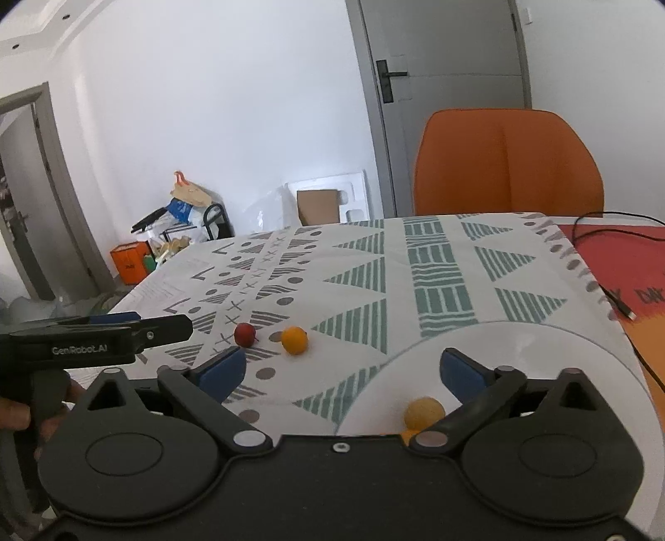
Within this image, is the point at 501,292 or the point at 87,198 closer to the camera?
the point at 501,292

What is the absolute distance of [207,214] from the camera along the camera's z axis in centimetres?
174.4

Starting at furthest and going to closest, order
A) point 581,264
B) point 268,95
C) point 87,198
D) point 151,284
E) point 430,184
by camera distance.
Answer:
point 87,198 → point 268,95 → point 430,184 → point 151,284 → point 581,264

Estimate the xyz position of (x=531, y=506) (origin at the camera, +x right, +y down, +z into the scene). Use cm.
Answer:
(3.1, 3.8, 3.3)

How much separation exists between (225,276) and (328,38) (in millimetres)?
1476

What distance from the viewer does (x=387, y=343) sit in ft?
0.871

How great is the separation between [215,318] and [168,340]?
0.511 feet

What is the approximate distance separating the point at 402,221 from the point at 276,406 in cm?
34.9

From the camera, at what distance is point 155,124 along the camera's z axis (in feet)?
5.353

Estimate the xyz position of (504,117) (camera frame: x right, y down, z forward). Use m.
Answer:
(0.397, -0.384, 0.611)

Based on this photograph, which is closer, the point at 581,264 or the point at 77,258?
the point at 581,264

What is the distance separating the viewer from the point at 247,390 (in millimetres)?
248

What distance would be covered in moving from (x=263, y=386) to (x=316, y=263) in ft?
0.647

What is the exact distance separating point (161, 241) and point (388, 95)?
1.764m

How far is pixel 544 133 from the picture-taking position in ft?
1.864

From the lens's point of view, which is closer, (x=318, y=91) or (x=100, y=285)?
(x=318, y=91)

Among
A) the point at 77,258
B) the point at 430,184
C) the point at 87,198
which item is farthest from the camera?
the point at 77,258

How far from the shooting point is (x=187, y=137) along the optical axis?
1.666 meters

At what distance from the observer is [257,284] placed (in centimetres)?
38.7

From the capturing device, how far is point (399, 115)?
1433 millimetres

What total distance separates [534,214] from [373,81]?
1.295 meters

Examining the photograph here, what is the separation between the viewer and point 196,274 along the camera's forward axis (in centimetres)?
46.5

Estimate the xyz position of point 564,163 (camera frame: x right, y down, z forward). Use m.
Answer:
(0.522, -0.261, 0.554)
